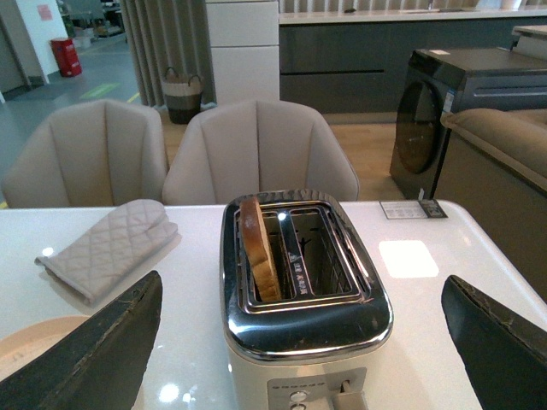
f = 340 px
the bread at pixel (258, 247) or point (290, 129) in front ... the bread at pixel (258, 247)
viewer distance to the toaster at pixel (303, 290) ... 12.4 inches
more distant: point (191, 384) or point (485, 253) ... point (485, 253)
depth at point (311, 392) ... 11.3 inches
